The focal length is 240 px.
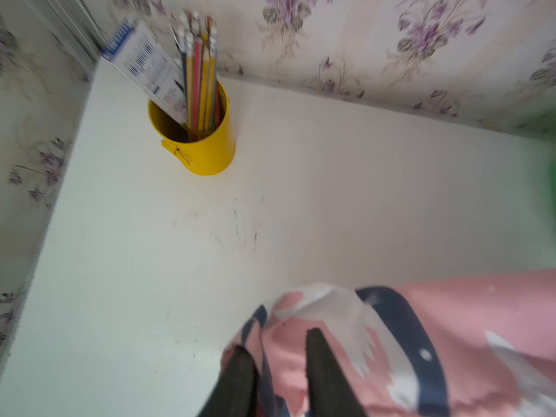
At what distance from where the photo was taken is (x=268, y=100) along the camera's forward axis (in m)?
0.439

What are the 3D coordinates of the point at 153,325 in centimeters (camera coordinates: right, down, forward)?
(-17.6, 15.5, 34.9)

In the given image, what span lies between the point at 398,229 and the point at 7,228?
58.9cm

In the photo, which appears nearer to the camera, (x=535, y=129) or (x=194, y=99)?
(x=194, y=99)

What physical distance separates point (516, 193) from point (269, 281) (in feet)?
1.622

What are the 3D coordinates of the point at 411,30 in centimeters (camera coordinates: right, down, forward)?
(19.4, -24.1, 33.5)

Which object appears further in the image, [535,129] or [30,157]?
[535,129]

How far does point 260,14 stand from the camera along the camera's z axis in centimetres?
35.4

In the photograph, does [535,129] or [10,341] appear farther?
[535,129]

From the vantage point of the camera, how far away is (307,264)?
0.382 meters

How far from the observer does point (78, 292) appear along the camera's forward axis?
0.350 metres

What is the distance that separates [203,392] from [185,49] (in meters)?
0.401

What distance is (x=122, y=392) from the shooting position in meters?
0.331

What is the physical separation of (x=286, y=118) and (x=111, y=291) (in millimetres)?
376

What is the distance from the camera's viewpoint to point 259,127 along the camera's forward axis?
0.426 meters

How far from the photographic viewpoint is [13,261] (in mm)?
360

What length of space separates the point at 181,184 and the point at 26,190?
0.218 meters

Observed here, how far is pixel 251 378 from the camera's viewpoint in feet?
0.234

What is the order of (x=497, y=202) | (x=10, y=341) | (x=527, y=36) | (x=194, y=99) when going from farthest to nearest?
(x=497, y=202), (x=10, y=341), (x=527, y=36), (x=194, y=99)

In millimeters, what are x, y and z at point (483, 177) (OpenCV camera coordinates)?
(393, -56, 445)

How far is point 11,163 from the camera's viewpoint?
34.2cm

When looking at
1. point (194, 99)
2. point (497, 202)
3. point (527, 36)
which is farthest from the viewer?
point (497, 202)

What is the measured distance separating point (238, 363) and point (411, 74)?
18.84 inches
